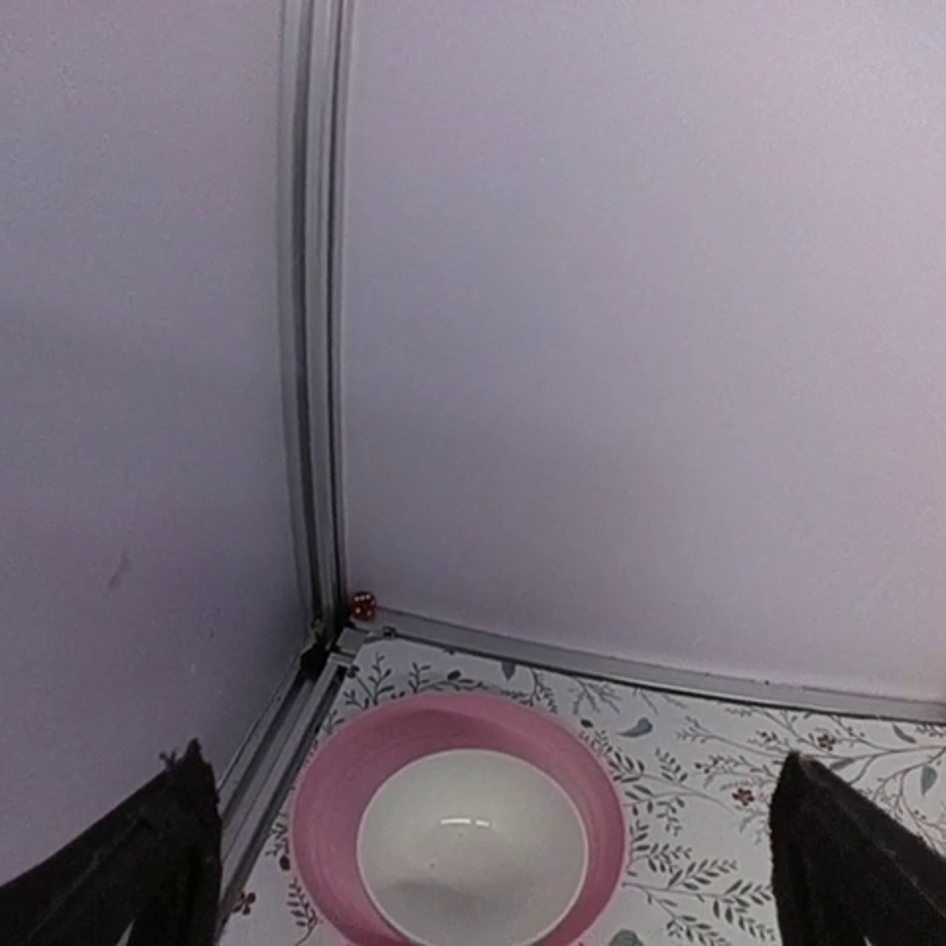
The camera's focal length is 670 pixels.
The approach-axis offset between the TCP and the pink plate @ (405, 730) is 235 mm.
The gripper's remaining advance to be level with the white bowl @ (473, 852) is 146 mm.
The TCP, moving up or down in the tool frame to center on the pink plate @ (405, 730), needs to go 246 mm down.
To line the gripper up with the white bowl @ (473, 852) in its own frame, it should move 12 mm to the left and 252 mm down.
